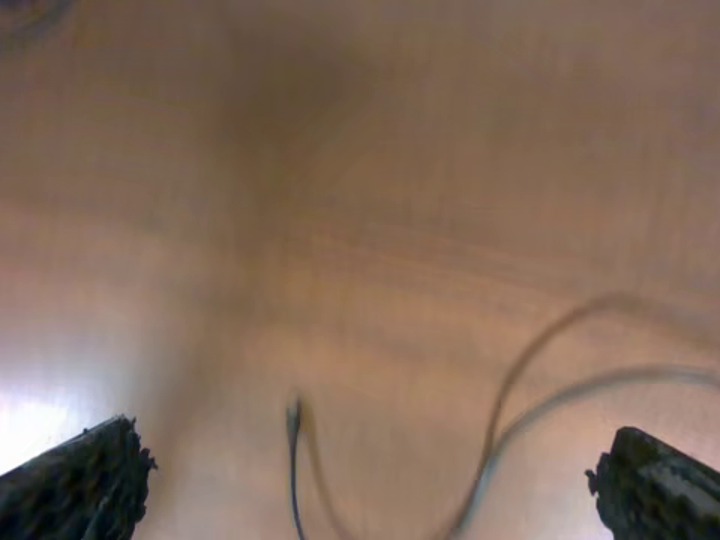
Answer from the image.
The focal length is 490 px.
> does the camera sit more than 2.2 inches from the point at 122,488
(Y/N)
Y
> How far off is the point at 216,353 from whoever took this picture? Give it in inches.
14.8 inches
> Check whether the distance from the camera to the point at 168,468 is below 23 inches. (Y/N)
Y
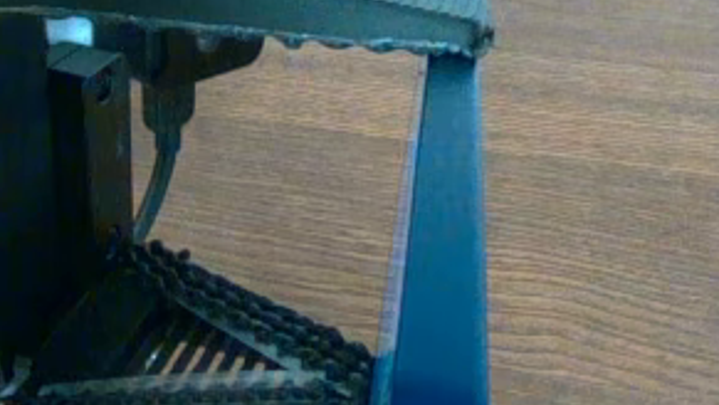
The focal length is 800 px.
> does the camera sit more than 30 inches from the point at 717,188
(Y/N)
N
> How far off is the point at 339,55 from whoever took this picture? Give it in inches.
16.9 inches
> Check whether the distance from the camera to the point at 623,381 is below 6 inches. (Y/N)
N
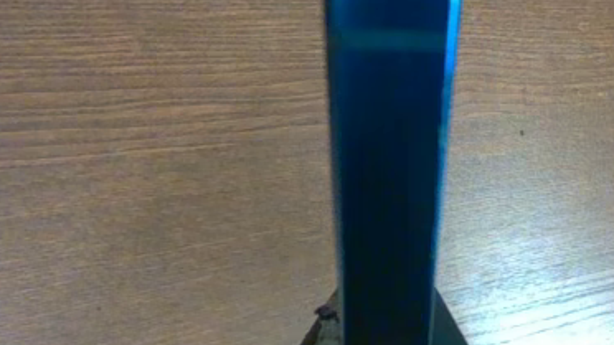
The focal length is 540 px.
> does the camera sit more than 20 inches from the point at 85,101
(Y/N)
N
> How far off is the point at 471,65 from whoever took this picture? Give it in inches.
13.2 inches
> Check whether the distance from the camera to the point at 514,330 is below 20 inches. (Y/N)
Y
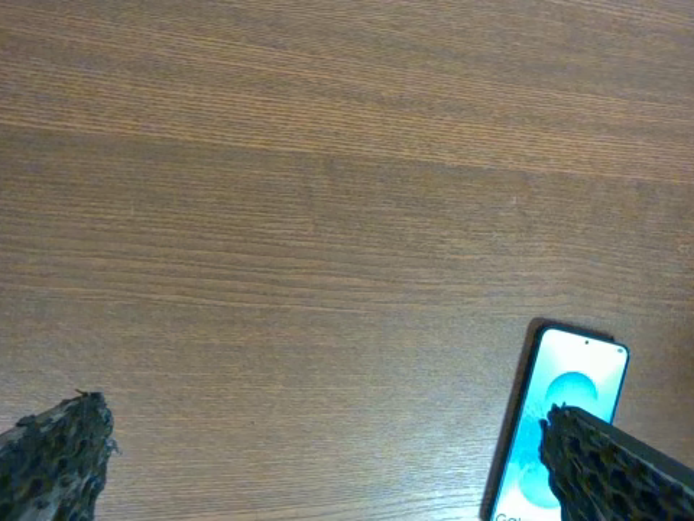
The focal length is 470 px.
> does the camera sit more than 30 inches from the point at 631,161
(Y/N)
N
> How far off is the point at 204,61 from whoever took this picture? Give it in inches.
11.7 inches
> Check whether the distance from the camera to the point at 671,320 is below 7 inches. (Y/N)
N
